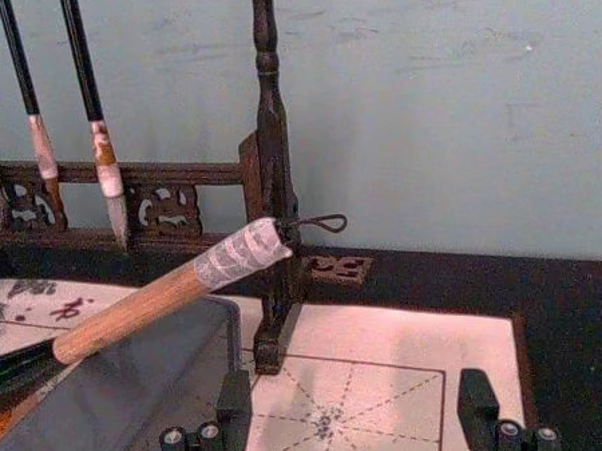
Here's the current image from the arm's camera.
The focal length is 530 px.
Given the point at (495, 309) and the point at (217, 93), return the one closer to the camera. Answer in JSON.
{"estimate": "point at (495, 309)"}
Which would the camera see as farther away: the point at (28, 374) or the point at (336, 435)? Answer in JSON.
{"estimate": "point at (336, 435)"}
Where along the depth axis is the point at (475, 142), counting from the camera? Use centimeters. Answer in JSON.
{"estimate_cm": 37.3}
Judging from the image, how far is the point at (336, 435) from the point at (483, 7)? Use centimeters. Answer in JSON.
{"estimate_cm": 27.7}
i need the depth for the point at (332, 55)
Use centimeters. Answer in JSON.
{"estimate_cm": 37.5}
